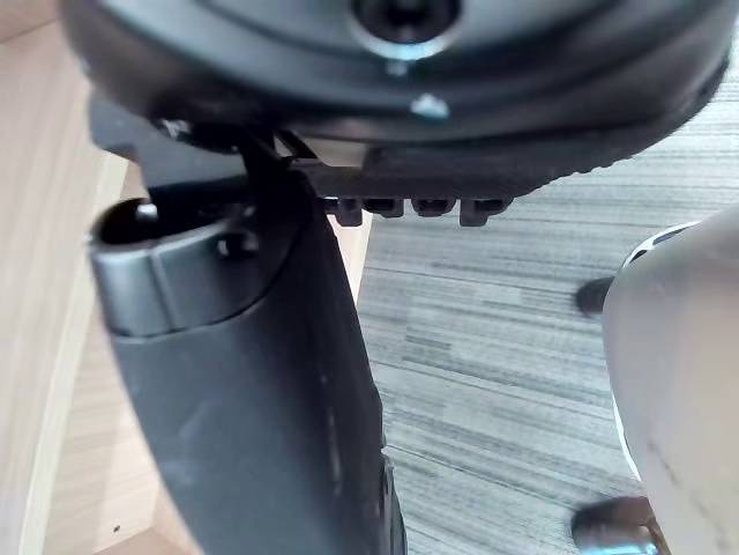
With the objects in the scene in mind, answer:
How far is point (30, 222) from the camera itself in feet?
0.931

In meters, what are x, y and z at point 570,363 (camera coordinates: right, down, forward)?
(0.293, 0.123, 0.529)

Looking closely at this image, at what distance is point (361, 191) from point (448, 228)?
574 millimetres

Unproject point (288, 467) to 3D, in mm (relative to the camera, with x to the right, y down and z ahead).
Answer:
(-13, 27, 51)

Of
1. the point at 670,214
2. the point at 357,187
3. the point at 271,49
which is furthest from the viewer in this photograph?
the point at 670,214

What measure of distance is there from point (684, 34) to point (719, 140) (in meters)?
0.642

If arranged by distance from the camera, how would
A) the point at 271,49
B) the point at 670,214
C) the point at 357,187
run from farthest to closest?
the point at 670,214, the point at 357,187, the point at 271,49

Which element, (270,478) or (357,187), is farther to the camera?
(357,187)

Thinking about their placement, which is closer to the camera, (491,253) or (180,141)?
(180,141)

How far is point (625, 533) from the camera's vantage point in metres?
0.463

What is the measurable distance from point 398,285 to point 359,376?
594mm

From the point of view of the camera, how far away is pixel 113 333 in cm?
4.6

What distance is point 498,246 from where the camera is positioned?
587 millimetres

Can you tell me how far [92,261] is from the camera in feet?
0.142

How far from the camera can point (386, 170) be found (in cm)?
6.4

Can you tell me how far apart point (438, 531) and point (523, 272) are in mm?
462

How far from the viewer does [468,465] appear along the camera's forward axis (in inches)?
22.89

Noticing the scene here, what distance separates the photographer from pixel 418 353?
63.3 cm

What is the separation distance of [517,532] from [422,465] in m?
0.172

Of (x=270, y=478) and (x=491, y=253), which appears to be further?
(x=491, y=253)

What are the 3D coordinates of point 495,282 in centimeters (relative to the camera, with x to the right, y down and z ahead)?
(19.9, 0.1, 58.5)

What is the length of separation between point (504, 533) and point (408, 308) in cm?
39.1

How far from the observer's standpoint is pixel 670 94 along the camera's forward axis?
0.050m
